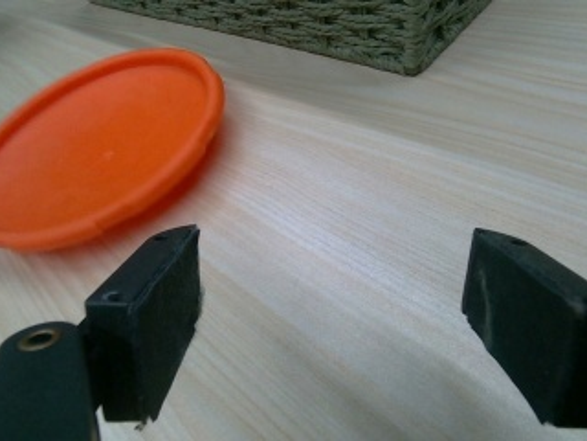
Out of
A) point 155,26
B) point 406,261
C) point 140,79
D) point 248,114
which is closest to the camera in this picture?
point 406,261

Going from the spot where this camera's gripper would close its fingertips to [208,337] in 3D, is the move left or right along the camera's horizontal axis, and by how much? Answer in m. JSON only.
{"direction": "left", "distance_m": 0.040}

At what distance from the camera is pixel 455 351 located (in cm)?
12.3

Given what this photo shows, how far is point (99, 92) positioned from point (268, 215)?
0.158 m

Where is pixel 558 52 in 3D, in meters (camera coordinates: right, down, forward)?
(0.132, -0.083, 0.197)

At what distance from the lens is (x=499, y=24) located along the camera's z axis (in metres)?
0.222

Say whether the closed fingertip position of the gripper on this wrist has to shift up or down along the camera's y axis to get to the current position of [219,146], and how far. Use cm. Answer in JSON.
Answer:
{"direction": "up", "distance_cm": 4.6}

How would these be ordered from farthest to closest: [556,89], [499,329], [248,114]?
[248,114]
[556,89]
[499,329]

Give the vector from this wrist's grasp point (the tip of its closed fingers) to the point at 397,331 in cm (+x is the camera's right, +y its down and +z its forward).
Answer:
(2.5, 3.0, 1.9)

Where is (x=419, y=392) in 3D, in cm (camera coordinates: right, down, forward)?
(3.7, 5.1, 11.8)

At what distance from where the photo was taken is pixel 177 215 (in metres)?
0.188

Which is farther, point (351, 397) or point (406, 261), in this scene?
point (406, 261)

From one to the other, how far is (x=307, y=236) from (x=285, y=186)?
31mm

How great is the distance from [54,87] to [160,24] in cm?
11.9

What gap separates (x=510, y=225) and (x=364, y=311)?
0.206 ft

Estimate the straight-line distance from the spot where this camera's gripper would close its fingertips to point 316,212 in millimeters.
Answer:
58

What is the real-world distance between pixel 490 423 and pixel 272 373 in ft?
0.215

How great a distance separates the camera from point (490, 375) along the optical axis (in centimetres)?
11.7

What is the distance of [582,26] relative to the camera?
0.204 meters

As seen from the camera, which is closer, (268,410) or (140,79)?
(268,410)

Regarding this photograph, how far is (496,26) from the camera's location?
221 mm

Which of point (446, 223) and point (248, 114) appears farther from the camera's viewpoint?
point (248, 114)

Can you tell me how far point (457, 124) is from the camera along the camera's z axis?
0.183m

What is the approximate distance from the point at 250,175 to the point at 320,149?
36mm

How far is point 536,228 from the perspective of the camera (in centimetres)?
14.2

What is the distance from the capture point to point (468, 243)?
0.145 meters

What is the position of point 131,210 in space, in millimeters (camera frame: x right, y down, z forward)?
(-70, -4, 171)
